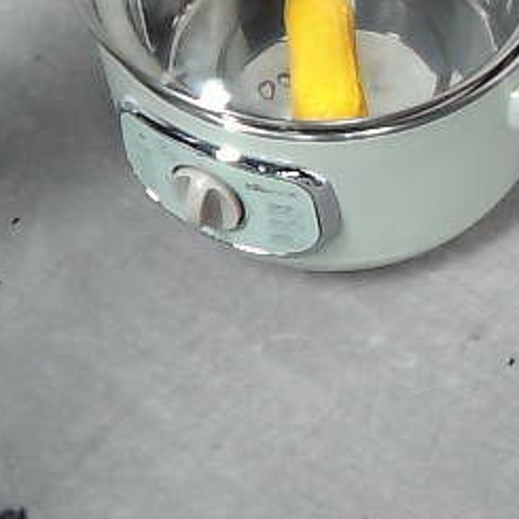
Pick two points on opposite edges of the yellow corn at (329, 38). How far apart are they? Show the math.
True span ≈ 3.7 cm
Edge pixels: (286, 42), (354, 36)
Span in the image = √((354 - 286)² + (42 - 36)²) = 68 px
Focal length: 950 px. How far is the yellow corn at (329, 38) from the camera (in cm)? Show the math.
Distance = focal length × true span / span in the image = 950 × 3.7 / 68 = 51.7 cm
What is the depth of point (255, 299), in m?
0.541
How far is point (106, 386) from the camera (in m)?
0.520
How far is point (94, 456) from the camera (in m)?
0.503
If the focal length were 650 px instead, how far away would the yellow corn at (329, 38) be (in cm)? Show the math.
Distance = focal length × true span / span in the image = 650 × 3.7 / 68 = 35.4 cm
